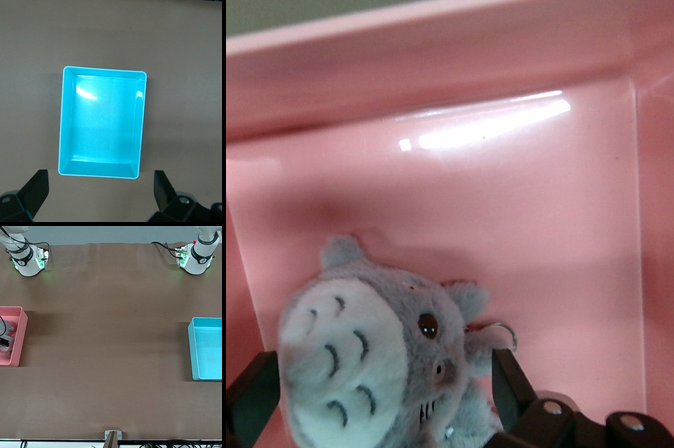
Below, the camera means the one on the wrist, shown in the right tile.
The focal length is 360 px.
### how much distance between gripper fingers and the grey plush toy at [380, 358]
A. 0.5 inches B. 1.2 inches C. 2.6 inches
B

